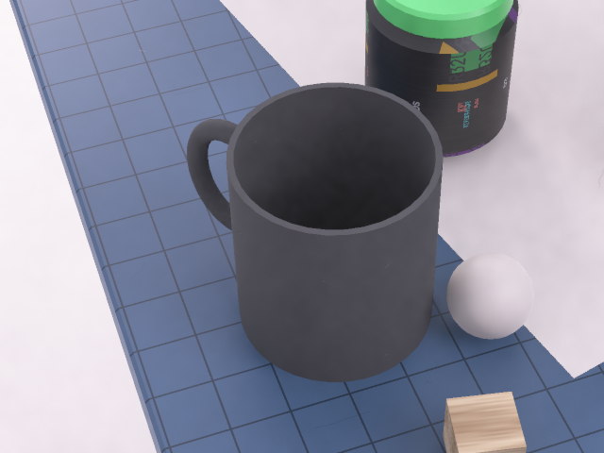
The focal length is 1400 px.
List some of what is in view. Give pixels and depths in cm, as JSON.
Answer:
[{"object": "mug", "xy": [328, 183], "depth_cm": 66.6}]

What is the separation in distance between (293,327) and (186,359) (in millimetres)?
63

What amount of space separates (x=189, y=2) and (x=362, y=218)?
21.4 cm

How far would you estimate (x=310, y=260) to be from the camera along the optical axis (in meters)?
0.574

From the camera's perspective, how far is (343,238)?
56.3cm

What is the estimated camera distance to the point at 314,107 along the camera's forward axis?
0.629m

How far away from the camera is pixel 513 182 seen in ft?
2.352

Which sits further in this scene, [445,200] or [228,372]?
[445,200]

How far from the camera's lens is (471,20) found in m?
0.661

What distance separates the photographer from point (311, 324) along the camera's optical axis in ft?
1.987

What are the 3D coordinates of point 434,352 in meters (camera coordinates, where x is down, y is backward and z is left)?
(0.058, -0.645, -0.061)

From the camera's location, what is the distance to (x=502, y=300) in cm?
62.1

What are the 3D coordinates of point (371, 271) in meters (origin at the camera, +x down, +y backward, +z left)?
(0.019, -0.581, -0.029)

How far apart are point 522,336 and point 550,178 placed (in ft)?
0.344

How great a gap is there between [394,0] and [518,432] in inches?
8.55

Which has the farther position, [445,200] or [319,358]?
[445,200]

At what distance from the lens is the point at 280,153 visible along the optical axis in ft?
2.103
